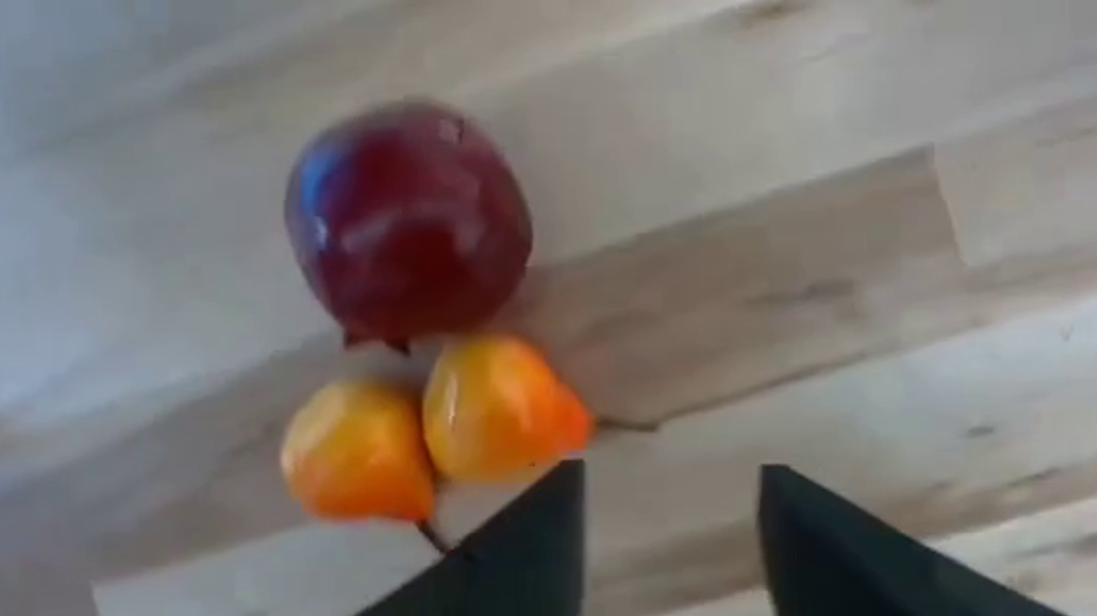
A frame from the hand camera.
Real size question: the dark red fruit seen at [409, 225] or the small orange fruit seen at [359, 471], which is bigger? the dark red fruit
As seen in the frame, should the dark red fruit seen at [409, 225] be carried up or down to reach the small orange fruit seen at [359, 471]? down
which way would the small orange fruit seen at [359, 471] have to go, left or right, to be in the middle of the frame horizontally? right
